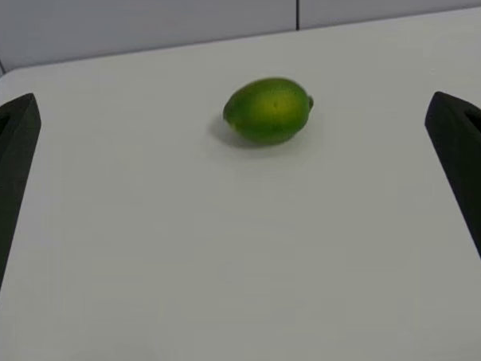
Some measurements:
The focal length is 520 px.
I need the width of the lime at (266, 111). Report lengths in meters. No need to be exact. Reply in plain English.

Width-wise, the lime at (266, 111) comes in at 0.07m.

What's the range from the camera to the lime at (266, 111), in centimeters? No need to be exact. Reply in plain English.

The lime at (266, 111) appears at a camera distance of 50cm.

